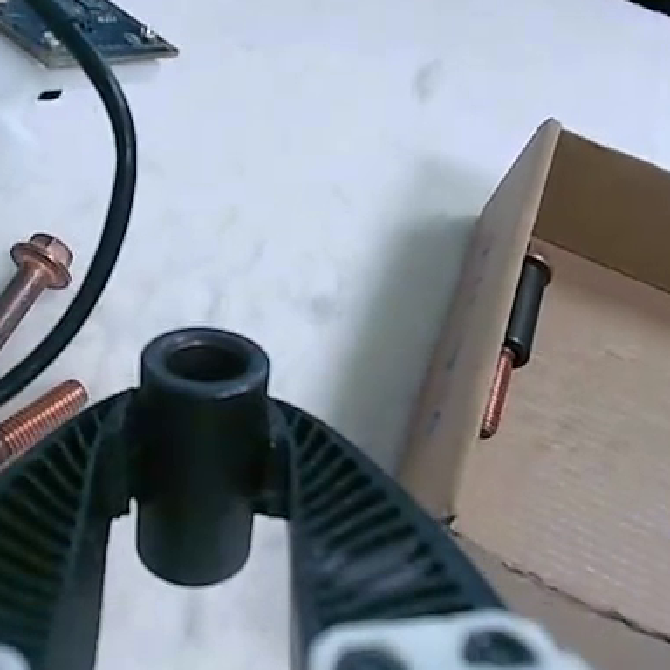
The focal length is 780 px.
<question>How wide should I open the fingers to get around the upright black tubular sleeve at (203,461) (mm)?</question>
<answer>22mm wide.</answer>
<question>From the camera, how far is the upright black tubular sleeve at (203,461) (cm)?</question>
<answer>It's 11.9cm away.</answer>
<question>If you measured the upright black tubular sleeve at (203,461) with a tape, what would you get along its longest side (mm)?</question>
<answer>It's 42mm long.</answer>
